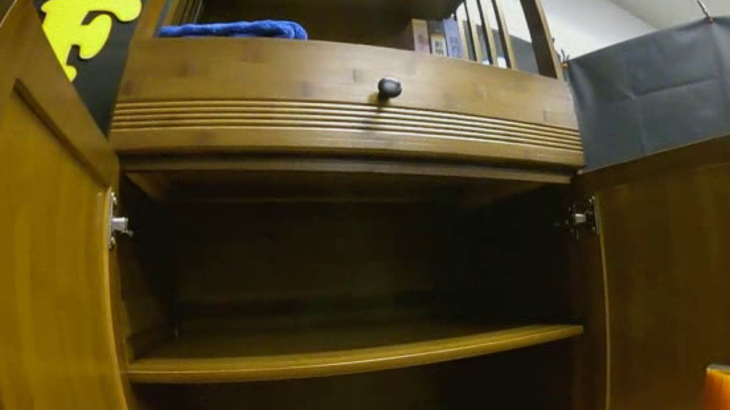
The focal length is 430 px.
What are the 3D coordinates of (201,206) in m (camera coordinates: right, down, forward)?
(-0.288, -0.001, 0.707)

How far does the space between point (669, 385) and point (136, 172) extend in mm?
624

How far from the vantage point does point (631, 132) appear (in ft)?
3.84

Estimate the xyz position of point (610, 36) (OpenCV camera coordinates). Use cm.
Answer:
(143.6, -121.2, 207.4)

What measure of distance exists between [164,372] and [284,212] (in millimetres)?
443

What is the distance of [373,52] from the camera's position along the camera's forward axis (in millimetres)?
465

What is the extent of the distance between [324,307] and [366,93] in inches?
17.62

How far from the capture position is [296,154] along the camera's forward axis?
1.375ft

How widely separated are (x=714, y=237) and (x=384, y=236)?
0.56 metres

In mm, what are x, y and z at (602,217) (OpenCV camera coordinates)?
(293, 13, 467)

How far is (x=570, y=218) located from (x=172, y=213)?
0.62 meters

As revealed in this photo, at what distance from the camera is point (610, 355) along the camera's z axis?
0.43 m

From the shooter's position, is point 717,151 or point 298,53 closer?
point 717,151

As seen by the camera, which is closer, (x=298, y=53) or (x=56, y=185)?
(x=56, y=185)

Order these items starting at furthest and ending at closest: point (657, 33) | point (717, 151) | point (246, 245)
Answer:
point (657, 33), point (246, 245), point (717, 151)

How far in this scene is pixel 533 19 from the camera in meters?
0.61

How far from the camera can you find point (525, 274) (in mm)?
609

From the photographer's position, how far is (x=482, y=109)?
0.48 m

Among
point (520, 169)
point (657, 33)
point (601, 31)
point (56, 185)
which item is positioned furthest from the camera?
point (601, 31)

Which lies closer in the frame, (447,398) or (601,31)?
(447,398)

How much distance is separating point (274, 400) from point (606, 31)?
2.68 m

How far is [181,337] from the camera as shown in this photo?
57.0 cm

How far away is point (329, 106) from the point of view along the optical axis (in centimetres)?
43.2
